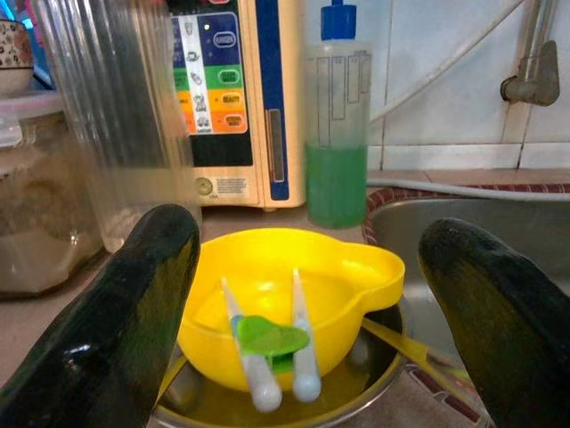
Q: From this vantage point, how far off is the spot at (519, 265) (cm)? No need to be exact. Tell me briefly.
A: 7cm, roughly.
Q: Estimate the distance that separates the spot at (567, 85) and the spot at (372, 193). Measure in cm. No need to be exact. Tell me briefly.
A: I'd say 29cm.
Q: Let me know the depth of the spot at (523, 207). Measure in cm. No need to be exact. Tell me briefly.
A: About 43cm from the camera.
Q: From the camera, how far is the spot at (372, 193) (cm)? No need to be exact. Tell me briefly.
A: It's 45cm away.
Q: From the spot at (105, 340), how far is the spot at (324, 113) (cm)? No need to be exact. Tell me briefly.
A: It's about 29cm.
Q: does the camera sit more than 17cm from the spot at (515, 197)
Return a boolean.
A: true
